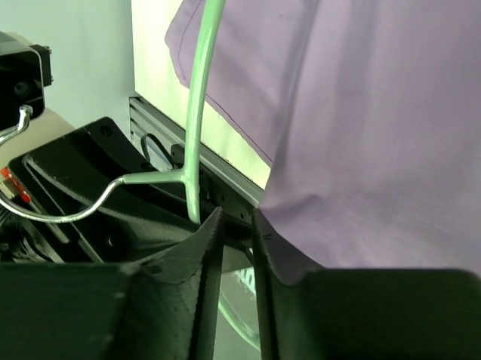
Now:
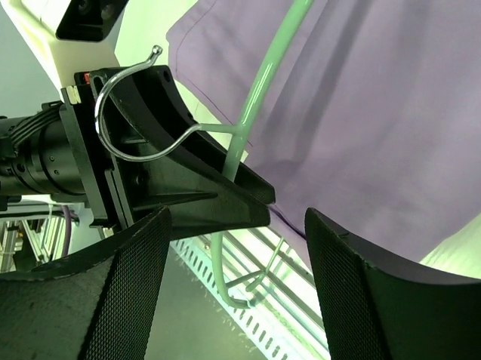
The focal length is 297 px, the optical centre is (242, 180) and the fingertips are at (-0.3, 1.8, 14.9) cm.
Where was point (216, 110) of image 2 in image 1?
[232, 121]
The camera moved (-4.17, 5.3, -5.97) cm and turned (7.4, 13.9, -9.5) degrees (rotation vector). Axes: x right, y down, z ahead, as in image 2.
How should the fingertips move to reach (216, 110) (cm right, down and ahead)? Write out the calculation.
In image 1: (232, 121)
Lens distortion: small
Corrected for the turn = (232, 121) rotated by (-7.4, -13.9, 9.5) degrees = (166, 152)
Disparity in x = 166 - 216 = -50 px
Pixels from centre = 166 - 242 = -76 px
Depth = (focal length · move right - pixels from centre · move ahead) / disparity = (297 · (-4.17) - (-76) · (-5.97)) / (-50) = (-1238.49 - 453.72) / (-50) = -1692.21 / (-50) = 33.8 cm
Right of the camera = (x - centre x) · depth / focal length = (216 - 242) · 33.8 / 297 = -3.0 cm
Down from the camera = (y - centre y) · depth / focal length = (110 - 180) · 33.8 / 297 = -8.0 cm
Offset = (right, down, depth) - fingertips = (-3.0, -8.0, 33.8) - (-0.3, 1.8, 14.9) = (-2.7, -9.8, 18.9) cm
Between the fingers? no
